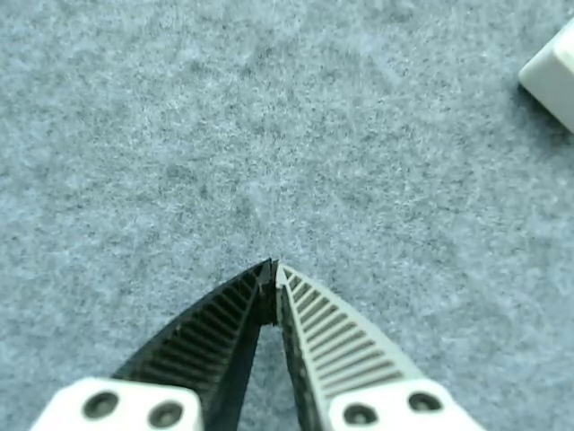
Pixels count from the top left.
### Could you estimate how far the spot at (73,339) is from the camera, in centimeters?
The spot at (73,339) sits about 13.1 centimeters away.

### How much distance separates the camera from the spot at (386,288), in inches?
I'd say 5.3 inches.

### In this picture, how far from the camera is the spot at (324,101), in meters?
It's roughly 0.139 meters from the lens.

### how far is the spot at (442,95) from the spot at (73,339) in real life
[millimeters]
About 147 millimeters apart.

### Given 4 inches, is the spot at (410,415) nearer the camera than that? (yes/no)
yes

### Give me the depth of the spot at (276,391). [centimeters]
Roughly 13.3 centimeters from the viewpoint.

